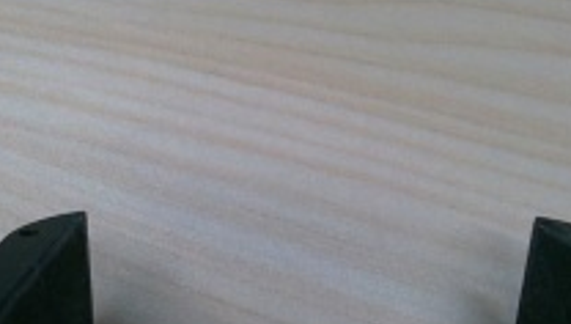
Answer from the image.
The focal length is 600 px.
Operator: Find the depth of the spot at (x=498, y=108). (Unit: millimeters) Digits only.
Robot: 133
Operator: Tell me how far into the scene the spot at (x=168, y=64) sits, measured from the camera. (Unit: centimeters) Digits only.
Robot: 13.5
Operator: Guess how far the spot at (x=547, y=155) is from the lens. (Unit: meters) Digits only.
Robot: 0.126
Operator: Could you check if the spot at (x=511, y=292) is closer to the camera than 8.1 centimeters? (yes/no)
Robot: No.
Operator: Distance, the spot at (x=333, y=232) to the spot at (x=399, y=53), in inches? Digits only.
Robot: 1.9
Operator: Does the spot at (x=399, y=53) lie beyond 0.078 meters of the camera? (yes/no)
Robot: Yes.
